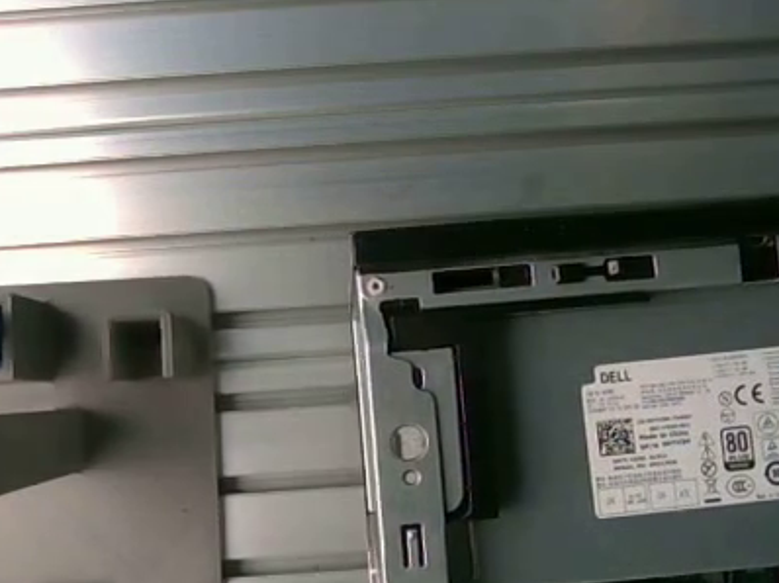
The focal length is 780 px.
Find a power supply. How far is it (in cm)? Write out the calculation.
Position in the image: (684, 448)
Endpoints: (664, 293), (690, 572)
Apparent size = √((690 − 664)² + (572 − 293)²) = 280 px
Physical size ≈ 7.8 cm
Distance from the camera = focal length × physical size / apparent size = 780 × 7.8 / 280 = 21.7 cm
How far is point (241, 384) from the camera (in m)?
0.375
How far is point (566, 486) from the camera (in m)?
0.215
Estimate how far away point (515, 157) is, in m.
0.379
